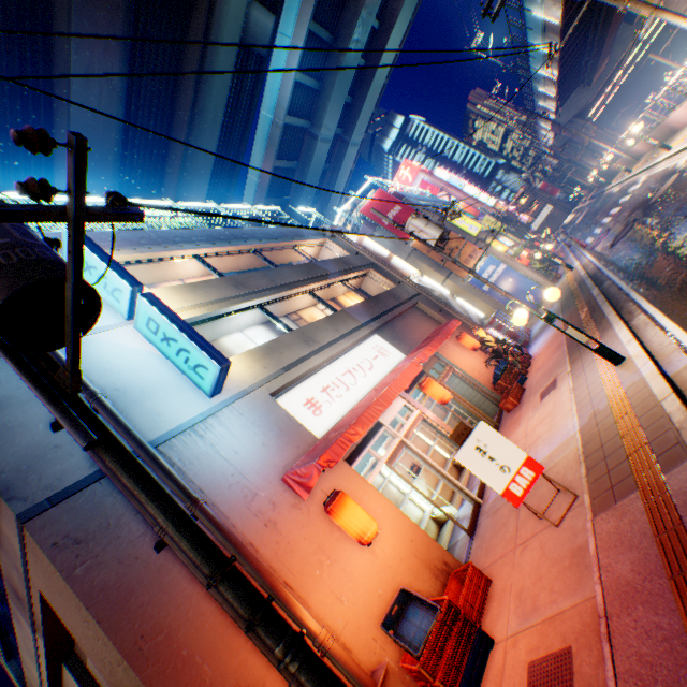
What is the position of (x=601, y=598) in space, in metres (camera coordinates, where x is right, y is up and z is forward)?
(2.73, -2.70, 3.64)

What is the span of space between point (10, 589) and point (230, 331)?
7203 mm

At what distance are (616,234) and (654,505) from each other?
17.9 m

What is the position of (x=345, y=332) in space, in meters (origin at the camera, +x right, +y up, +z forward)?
(0.05, 0.38, 11.63)

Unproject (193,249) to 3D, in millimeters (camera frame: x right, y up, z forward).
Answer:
(-5054, 3170, 11594)

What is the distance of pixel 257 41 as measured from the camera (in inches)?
939

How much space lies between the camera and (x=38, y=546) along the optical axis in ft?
14.3

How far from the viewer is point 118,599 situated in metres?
4.20

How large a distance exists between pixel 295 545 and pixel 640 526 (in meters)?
4.61

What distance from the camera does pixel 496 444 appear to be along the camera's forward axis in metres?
5.71

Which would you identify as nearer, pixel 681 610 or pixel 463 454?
pixel 681 610

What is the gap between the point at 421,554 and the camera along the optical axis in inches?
253

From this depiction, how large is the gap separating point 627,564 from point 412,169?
77214mm

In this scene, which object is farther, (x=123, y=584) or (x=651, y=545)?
(x=123, y=584)

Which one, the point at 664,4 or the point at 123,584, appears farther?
the point at 664,4

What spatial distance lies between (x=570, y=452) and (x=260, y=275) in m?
10.2

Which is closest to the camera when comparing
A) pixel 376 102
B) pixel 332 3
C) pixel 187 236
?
pixel 187 236

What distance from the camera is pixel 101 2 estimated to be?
15625mm

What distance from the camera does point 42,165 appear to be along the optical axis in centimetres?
1886

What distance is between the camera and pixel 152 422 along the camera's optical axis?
6176 mm

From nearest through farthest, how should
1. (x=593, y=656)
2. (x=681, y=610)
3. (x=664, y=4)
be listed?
(x=681, y=610) < (x=593, y=656) < (x=664, y=4)

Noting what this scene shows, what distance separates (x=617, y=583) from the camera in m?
3.59

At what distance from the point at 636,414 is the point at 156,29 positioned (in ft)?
90.0
